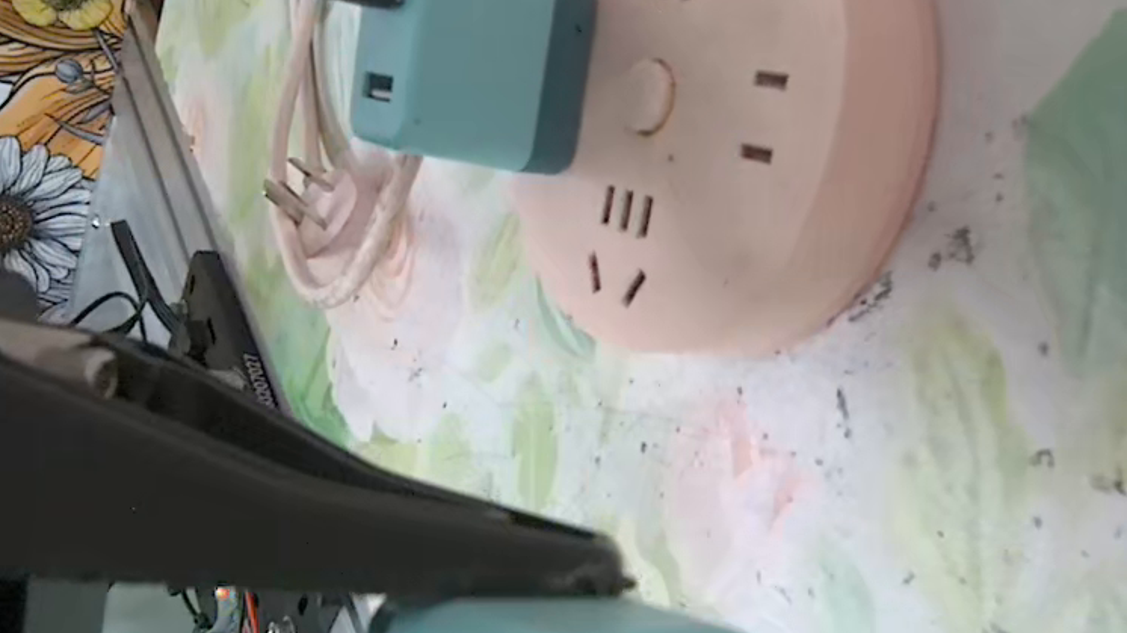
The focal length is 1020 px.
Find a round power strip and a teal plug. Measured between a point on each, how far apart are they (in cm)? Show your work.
Round power strip: at (722, 218), depth ~ 19.6 cm
Teal plug: at (470, 61), depth ~ 20.8 cm
Offset in the image plane ~ 5.9 cm
Depth offset = 20.8 - 19.6 = 1.2 cm
Total distance = sqrt(offset in the image plane**2 + depth offset**2) = sqrt(5.9**2 + 1.2**2) = 6.0 cm
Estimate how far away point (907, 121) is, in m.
0.187
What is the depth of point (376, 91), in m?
0.215
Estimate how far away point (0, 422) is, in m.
0.089
